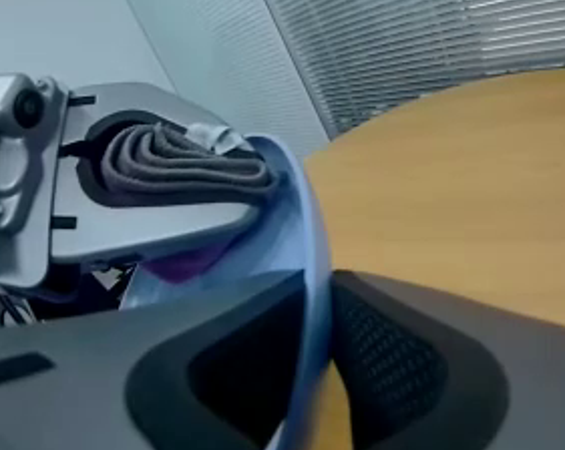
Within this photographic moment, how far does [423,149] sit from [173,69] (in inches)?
64.14

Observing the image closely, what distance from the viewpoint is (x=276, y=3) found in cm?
84.4

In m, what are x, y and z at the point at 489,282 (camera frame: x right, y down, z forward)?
(0.213, 0.073, 0.289)

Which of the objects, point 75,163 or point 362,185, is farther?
point 362,185

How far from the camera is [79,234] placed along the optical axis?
132 mm

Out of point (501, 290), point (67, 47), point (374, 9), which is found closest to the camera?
point (501, 290)

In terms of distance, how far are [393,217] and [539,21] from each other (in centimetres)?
58.4

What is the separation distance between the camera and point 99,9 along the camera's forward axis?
145.1 centimetres

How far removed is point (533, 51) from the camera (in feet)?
1.582

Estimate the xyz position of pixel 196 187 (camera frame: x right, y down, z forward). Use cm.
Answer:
(-4.1, -1.6, 14.6)

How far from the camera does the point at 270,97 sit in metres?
1.225

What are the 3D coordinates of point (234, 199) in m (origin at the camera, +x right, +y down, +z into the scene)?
(-0.024, -0.012, 0.153)

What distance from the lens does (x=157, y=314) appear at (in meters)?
0.084

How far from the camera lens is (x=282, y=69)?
1051 millimetres

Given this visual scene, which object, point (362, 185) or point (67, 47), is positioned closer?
point (362, 185)

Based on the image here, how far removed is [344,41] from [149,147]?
2.886 feet

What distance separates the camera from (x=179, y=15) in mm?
1209

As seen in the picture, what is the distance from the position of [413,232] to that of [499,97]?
1.262ft

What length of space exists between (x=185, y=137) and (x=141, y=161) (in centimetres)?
2.6

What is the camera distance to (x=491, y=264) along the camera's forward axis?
300 millimetres

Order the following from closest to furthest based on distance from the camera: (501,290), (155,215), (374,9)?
(155,215), (501,290), (374,9)

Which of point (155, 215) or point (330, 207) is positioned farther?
point (330, 207)

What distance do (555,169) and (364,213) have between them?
0.292 m
